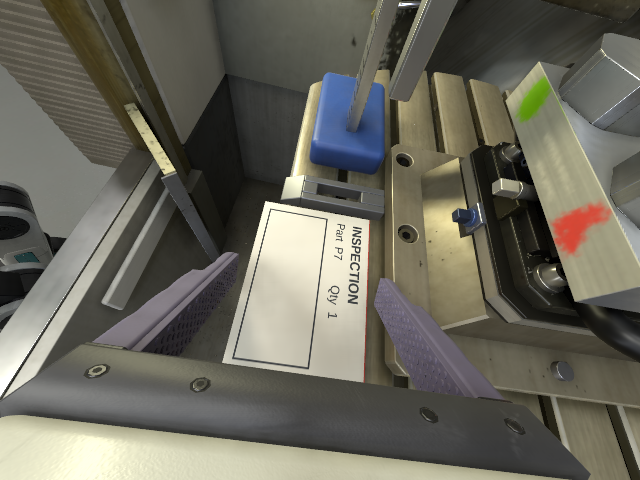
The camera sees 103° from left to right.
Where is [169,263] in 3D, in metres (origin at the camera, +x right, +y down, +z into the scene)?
(-0.329, 0.051, 0.563)

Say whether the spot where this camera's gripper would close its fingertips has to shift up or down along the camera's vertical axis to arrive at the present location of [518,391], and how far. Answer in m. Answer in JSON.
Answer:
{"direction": "down", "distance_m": 0.086}

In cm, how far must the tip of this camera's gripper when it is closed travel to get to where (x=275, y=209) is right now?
8.3

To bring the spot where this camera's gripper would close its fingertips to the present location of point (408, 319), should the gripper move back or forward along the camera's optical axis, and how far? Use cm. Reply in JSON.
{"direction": "back", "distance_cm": 6.0}

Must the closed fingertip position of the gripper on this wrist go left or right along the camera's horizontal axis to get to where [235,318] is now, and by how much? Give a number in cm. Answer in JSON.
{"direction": "left", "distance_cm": 5.7}

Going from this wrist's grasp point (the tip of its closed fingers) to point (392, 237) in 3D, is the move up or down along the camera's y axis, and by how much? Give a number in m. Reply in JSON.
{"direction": "up", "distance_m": 0.034}

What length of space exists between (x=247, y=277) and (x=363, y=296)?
10.0cm

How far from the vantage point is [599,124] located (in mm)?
147

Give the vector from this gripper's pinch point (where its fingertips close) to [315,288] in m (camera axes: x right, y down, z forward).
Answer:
(0.005, 0.010, 0.014)

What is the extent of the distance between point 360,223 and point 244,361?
0.517 feet

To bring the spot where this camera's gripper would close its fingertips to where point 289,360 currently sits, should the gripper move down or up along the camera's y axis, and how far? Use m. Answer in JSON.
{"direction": "down", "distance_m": 0.058}

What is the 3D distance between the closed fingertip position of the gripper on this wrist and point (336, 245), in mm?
51

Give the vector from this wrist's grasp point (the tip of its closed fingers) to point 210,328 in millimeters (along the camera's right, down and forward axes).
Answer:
(-306, 223, 533)

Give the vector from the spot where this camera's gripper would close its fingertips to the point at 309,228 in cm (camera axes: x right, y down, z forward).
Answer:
(-0.1, -4.3, 4.0)

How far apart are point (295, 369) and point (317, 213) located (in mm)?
139

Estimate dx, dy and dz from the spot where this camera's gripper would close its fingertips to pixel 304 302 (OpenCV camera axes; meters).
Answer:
(-0.004, 0.020, 0.007)

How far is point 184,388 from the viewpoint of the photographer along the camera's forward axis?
61 mm

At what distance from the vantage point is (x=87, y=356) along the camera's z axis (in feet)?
0.212

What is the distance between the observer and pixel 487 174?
0.216m

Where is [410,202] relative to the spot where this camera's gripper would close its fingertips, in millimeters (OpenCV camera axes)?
(101, -70, 54)
